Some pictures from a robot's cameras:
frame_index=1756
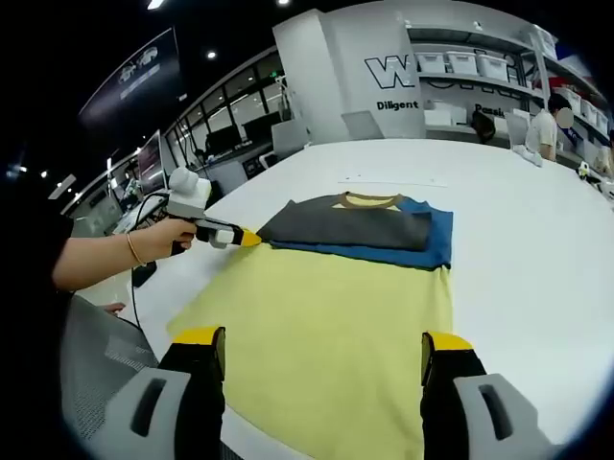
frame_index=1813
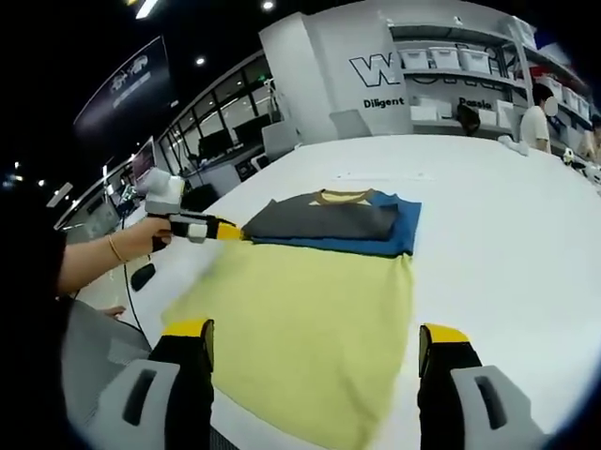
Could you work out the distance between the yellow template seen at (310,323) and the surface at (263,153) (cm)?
238cm.

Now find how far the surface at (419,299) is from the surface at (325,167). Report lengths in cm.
57cm.

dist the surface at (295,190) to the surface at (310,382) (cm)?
48cm.

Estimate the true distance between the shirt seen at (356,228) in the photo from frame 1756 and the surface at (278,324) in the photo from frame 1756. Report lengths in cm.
20cm.

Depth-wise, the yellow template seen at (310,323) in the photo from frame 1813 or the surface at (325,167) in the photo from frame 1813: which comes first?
The yellow template seen at (310,323) in the photo from frame 1813.

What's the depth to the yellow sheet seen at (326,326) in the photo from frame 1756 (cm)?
21cm.

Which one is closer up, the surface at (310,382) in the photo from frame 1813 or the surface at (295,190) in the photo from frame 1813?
The surface at (310,382) in the photo from frame 1813.

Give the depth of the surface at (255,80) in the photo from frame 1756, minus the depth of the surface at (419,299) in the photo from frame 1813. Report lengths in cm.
258cm.

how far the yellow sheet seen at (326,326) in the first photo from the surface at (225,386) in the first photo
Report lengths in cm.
14cm.

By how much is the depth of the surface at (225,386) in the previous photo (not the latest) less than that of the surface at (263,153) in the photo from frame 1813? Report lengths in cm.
207cm.

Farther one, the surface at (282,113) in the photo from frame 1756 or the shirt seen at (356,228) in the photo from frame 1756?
The surface at (282,113) in the photo from frame 1756.

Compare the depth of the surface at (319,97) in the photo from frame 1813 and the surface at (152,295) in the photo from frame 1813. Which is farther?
The surface at (319,97) in the photo from frame 1813.

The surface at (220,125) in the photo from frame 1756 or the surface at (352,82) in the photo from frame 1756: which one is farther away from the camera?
The surface at (220,125) in the photo from frame 1756.

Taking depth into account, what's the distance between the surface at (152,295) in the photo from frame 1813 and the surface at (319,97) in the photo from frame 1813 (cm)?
257cm.

